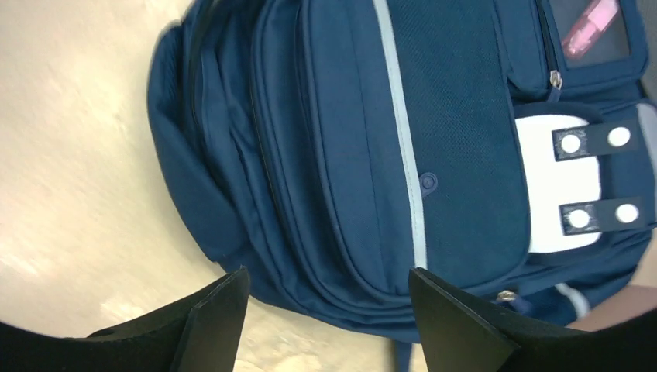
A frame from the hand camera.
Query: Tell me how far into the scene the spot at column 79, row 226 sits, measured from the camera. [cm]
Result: About 22 centimetres.
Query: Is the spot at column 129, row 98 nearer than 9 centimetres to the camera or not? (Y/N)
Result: N.
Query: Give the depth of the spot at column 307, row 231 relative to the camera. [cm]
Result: About 21 centimetres.
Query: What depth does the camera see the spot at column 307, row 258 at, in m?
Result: About 0.21 metres.
